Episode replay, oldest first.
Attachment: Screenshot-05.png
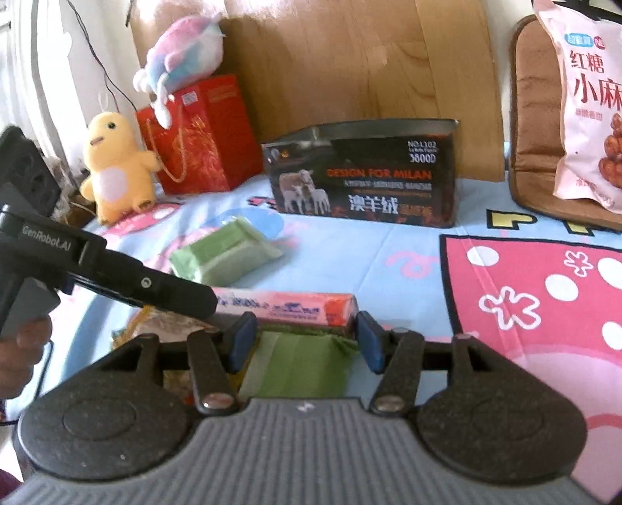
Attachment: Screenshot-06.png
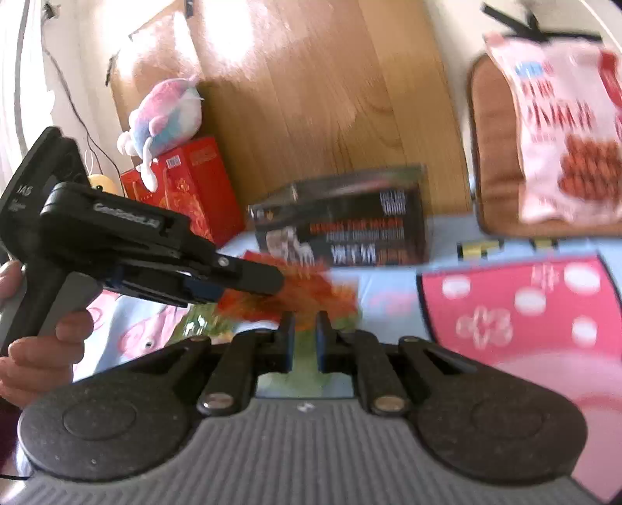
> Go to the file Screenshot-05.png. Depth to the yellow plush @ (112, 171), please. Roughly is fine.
Close to 43 cm.
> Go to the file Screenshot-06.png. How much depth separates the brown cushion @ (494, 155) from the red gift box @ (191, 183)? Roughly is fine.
Roughly 12 cm farther from the camera.
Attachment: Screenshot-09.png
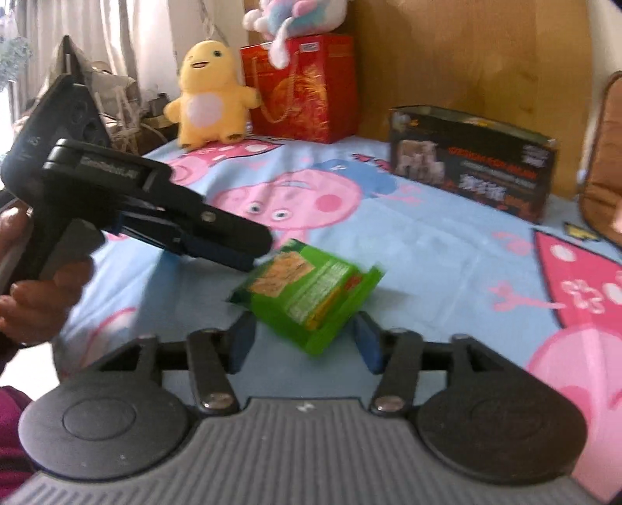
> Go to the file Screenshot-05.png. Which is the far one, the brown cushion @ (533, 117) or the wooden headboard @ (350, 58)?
My answer is the wooden headboard.
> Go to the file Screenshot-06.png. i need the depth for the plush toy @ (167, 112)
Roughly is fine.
39 cm or so.
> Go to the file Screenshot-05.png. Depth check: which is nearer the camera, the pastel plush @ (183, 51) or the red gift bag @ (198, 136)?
The pastel plush is closer.
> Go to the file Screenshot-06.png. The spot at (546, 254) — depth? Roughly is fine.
About 21 cm from the camera.
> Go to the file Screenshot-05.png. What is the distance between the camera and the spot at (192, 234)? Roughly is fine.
Roughly 33 cm.
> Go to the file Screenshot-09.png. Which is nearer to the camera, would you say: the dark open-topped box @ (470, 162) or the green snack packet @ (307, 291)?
The green snack packet, it seems.
